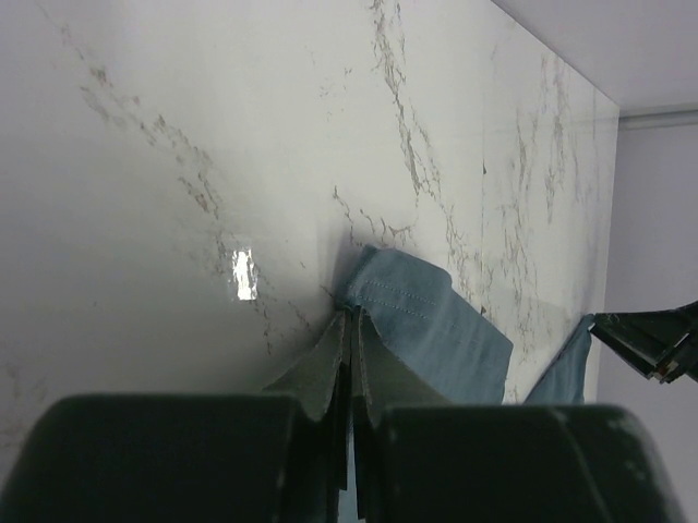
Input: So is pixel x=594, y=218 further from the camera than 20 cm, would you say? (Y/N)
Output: Y
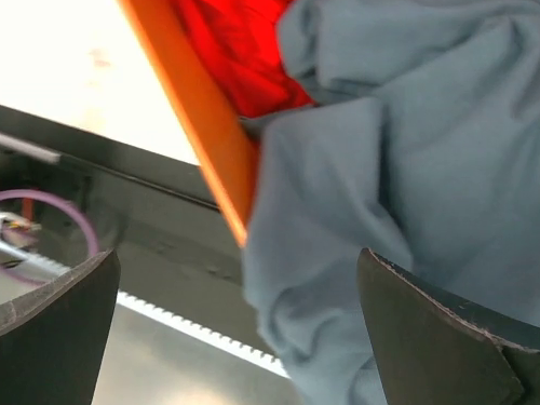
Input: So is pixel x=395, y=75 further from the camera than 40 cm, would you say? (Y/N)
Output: N
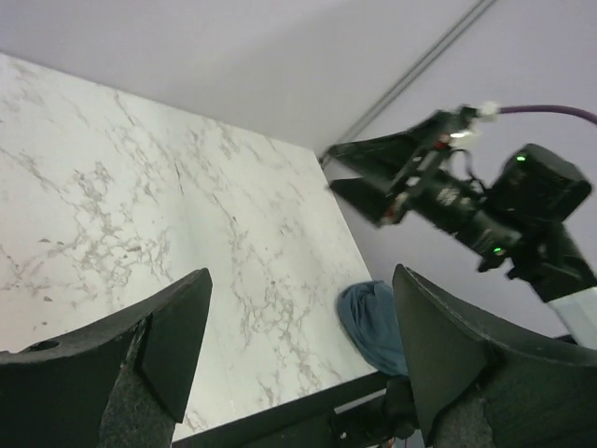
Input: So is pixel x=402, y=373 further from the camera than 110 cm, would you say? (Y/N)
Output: N
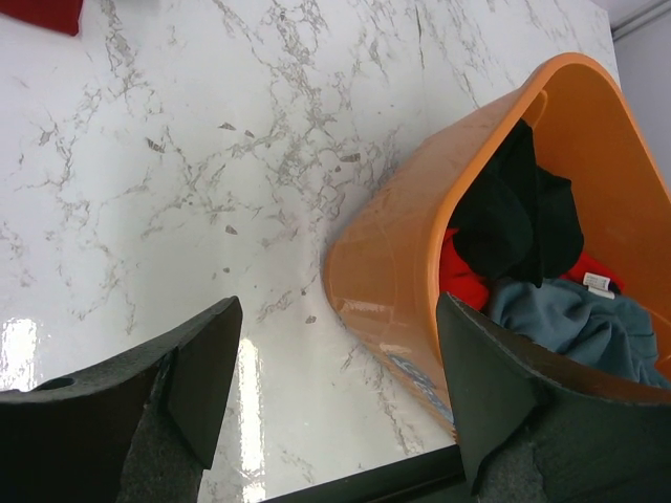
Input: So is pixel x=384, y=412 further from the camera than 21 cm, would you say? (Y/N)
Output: Y
